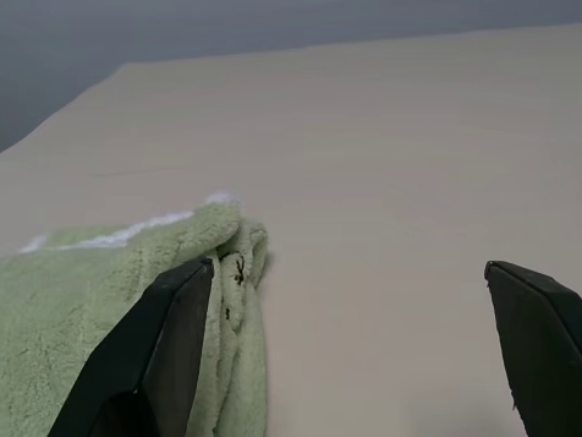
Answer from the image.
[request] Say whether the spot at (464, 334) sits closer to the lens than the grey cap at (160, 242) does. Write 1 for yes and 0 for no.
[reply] No grey cap in view, so I can't say.
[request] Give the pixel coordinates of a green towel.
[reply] (23, 334)
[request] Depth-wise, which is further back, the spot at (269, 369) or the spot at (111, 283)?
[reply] The spot at (269, 369).
